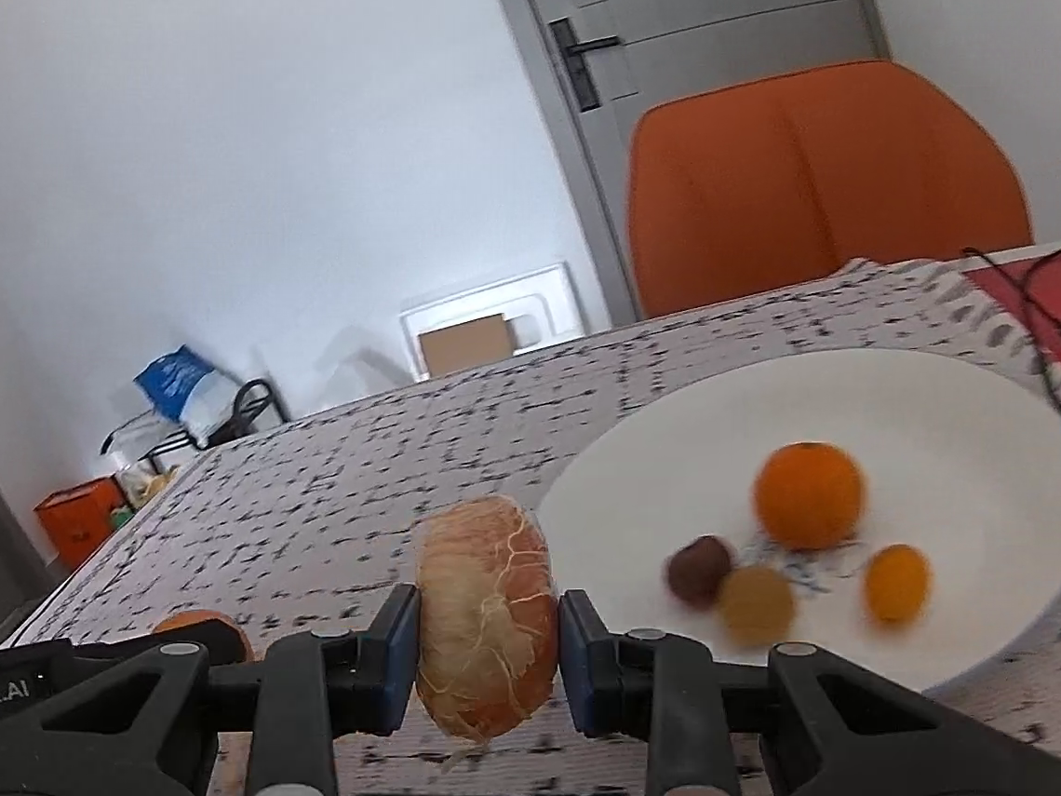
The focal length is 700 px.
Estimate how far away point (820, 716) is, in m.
0.07
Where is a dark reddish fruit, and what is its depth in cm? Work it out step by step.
Pixel: (694, 575)
Edge pixels: (680, 601), (715, 537)
Size in the image = sqrt((715 - 680)**2 + (601 - 537)**2) = 73 px
True size ~ 2.5 cm
Distance from the camera = focal length * true size / size in the image = 700 * 2.5 / 73 = 24.0 cm
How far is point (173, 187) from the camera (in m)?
1.79
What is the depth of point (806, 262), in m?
0.70
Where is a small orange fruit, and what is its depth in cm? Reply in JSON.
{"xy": [808, 487], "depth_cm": 22.6}
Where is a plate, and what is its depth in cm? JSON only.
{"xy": [978, 478], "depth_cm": 21.2}
